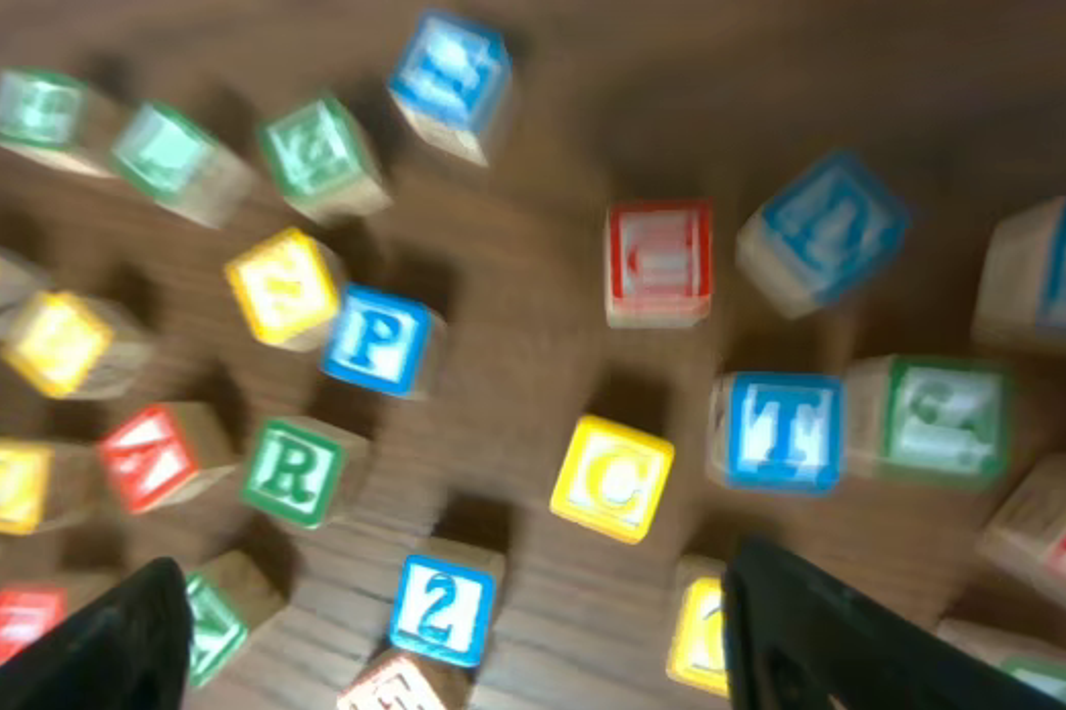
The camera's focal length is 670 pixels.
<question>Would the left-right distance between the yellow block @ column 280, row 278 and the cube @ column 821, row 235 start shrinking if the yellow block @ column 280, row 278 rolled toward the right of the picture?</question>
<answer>Yes</answer>
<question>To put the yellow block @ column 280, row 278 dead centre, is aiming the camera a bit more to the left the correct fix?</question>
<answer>Yes</answer>
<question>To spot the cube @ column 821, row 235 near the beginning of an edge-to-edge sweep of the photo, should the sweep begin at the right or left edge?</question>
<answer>Right</answer>
